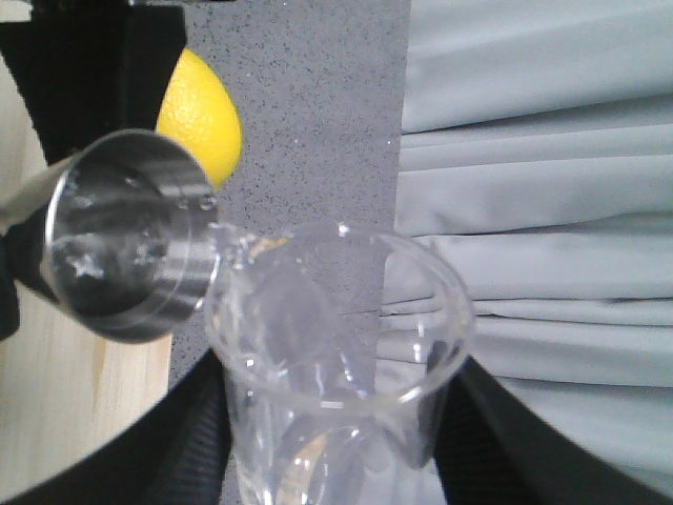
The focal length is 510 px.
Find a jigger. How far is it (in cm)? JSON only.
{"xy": [108, 237], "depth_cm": 12.4}
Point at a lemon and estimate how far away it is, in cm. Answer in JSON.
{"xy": [197, 115], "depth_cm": 24.9}
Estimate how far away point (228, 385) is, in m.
0.10
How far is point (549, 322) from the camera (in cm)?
49.3
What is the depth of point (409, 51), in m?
0.61
